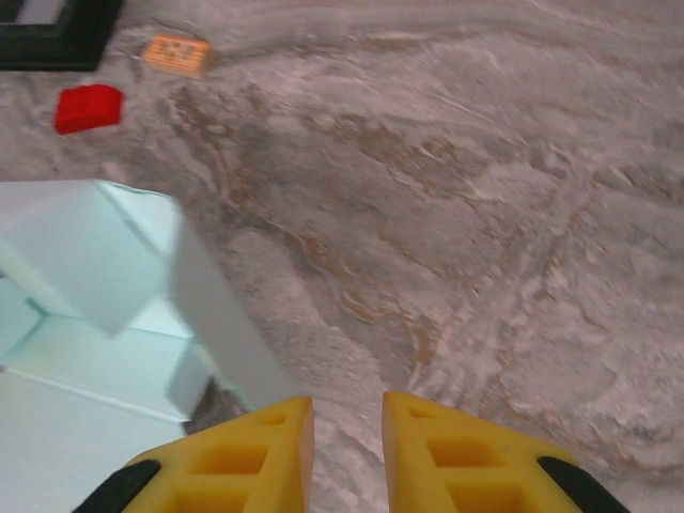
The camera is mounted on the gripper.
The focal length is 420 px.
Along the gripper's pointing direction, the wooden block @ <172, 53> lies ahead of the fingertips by 34 centimetres.
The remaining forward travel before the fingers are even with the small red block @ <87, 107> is 32 centimetres.
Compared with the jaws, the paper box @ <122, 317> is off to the left.
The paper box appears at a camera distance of 15 centimetres.
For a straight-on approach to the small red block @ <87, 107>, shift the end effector 23 centimetres to the left and 4 centimetres up.
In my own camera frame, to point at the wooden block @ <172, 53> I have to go up.
